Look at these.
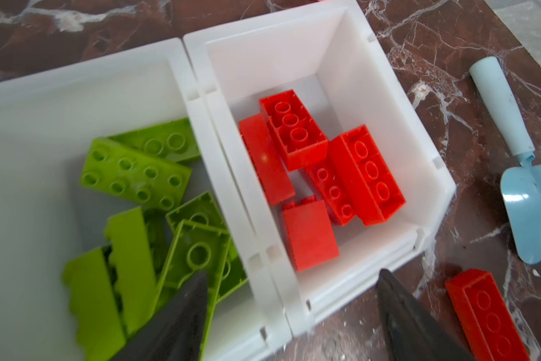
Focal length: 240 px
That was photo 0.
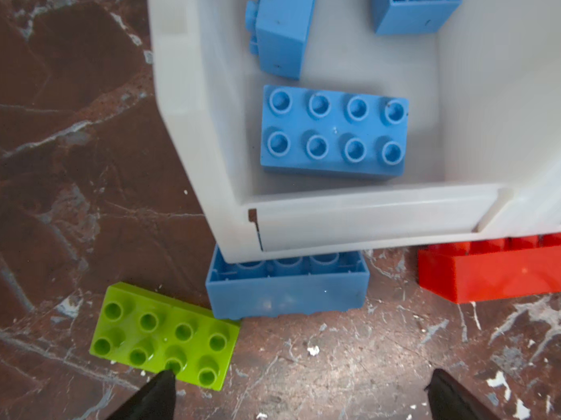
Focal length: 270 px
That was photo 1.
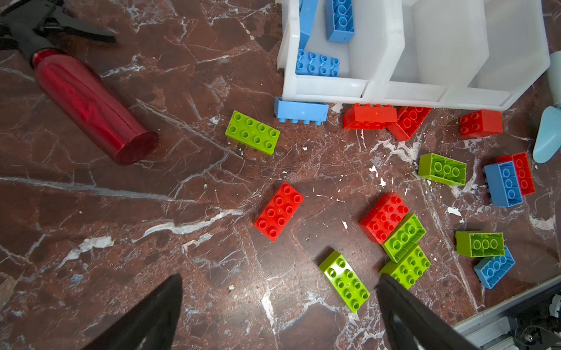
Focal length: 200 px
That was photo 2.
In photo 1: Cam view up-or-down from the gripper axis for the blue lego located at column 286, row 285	up
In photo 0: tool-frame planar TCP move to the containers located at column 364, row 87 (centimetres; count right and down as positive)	[5.6, -4.8]
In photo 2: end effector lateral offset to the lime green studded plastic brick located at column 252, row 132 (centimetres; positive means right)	-3.1
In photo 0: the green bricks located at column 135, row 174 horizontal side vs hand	left
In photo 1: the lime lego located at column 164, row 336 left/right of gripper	left
